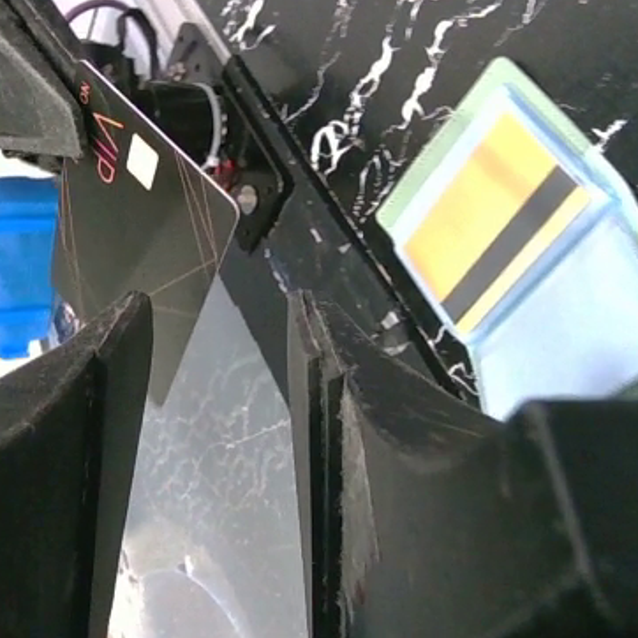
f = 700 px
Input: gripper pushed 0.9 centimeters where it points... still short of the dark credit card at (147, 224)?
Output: Yep.
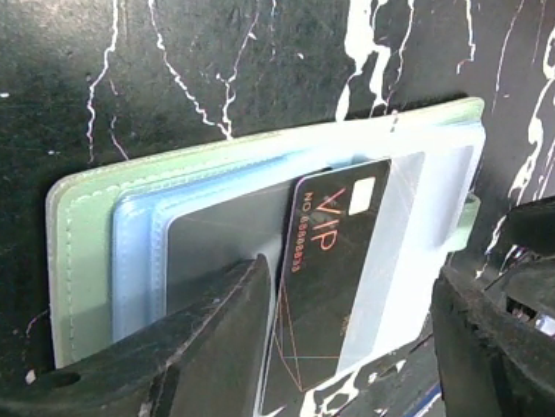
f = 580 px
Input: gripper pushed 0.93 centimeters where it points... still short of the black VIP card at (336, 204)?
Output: Yep.
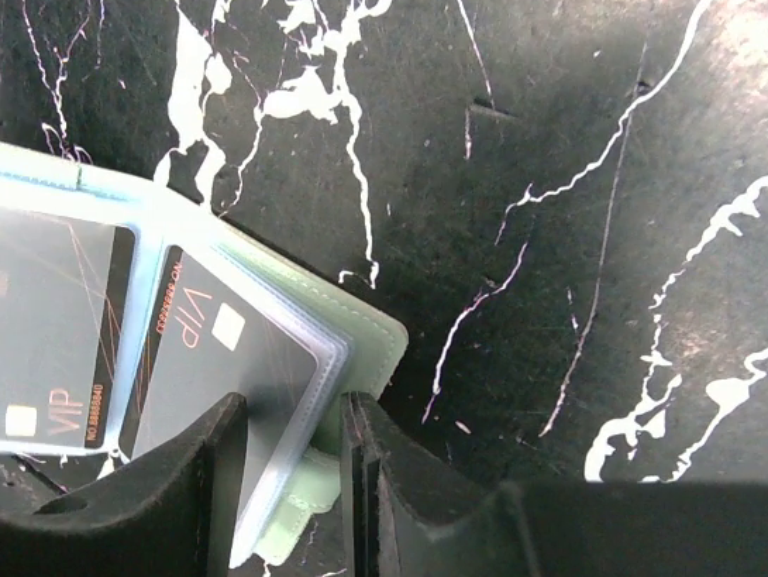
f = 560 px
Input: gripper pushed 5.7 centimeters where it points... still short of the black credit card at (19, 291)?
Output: Nope.
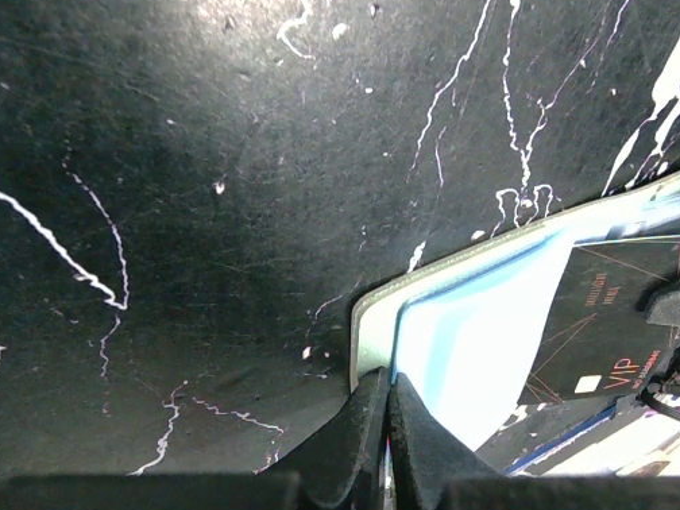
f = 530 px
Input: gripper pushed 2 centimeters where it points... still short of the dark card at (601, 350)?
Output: Yep.
